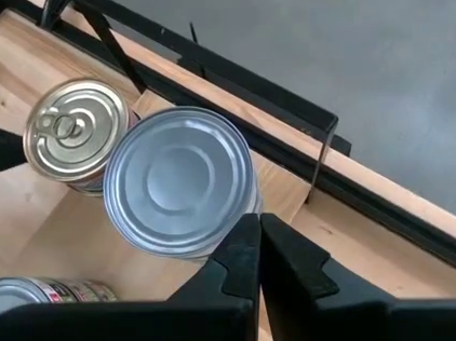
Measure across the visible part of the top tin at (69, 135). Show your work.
True size ≈ 8.2 cm
Endpoints: (46, 175), (102, 83)
Apparent size = √((102 − 46)² + (175 − 83)²) = 108 px
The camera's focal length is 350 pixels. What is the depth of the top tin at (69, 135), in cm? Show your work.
Distance from the camera = focal length × true size ÷ apparent size = 350 × 8.2 ÷ 108 = 26.6 cm
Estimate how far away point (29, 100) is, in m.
0.44
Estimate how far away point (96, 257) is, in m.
0.32
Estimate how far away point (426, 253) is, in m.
0.32
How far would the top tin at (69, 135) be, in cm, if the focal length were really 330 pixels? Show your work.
Distance from the camera = focal length × true size ÷ apparent size = 330 × 8.2 ÷ 108 = 25.1 cm
